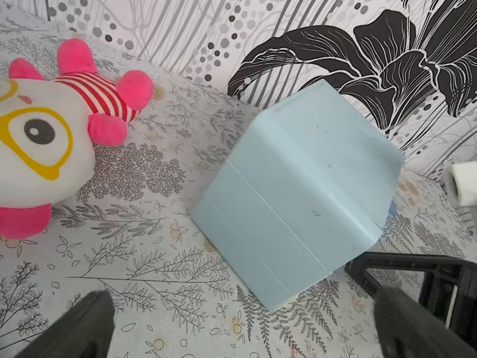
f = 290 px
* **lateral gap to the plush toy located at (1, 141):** left: 7.0 inches
